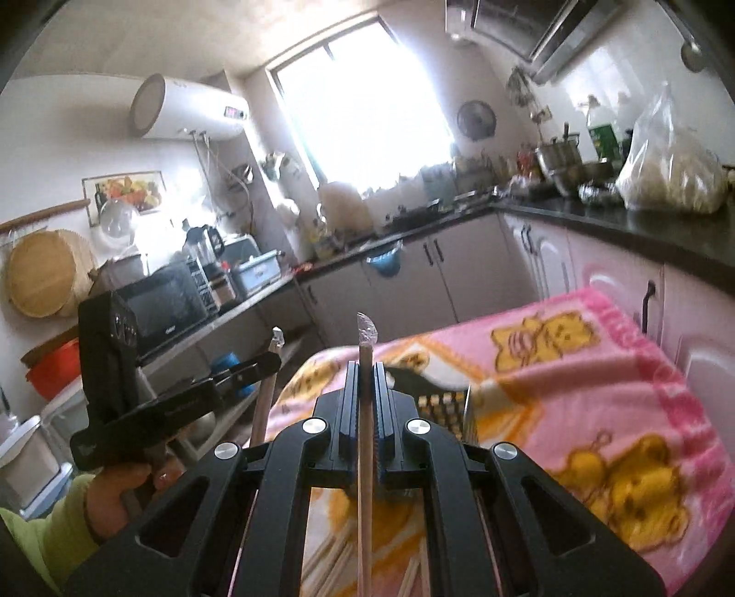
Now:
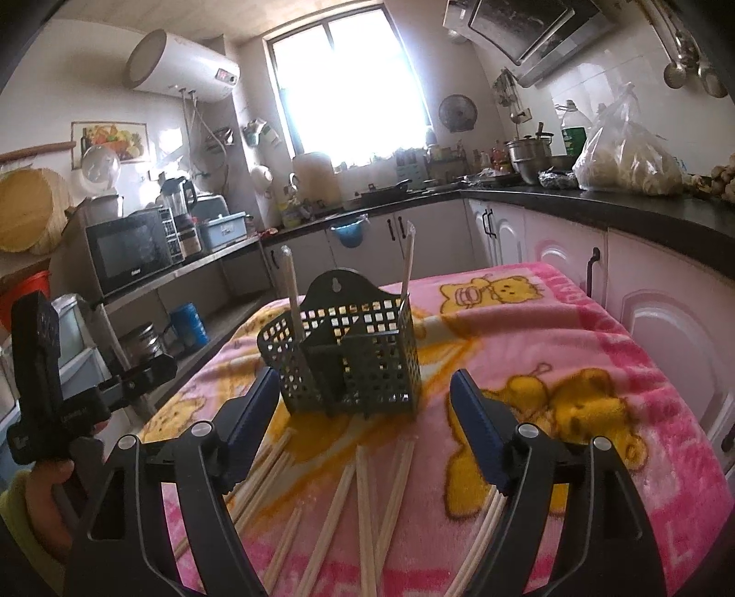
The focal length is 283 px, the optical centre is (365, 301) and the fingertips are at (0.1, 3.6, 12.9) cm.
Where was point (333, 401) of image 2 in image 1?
[393, 492]
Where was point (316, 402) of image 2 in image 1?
[376, 489]
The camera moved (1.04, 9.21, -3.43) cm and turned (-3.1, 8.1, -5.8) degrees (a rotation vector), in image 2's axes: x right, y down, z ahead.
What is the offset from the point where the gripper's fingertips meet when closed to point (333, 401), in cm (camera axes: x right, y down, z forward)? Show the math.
Same point in image 1: (393, 492)
Lens distortion: too large to triangulate
Estimated depth: about 32.6 cm
Right of the camera: about -3.9 cm
Down from the camera: about 12.1 cm
From the fingertips = (right, down, depth) - fingertips = (-3.9, 12.1, 32.6) - (0.1, 3.6, 12.9) = (-4.0, 8.5, 19.7) cm
Would closing now pinch that exact spot? no
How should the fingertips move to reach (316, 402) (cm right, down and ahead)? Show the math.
Same point in image 1: (376, 489)
Lens distortion: too large to triangulate
Estimated depth: about 33.5 cm
Right of the camera: about -6.2 cm
Down from the camera: about 12.6 cm
From the fingertips = (right, down, depth) - fingertips = (-6.2, 12.6, 33.5) - (0.1, 3.6, 12.9) = (-6.3, 9.0, 20.6) cm
Would closing now pinch that exact spot? no
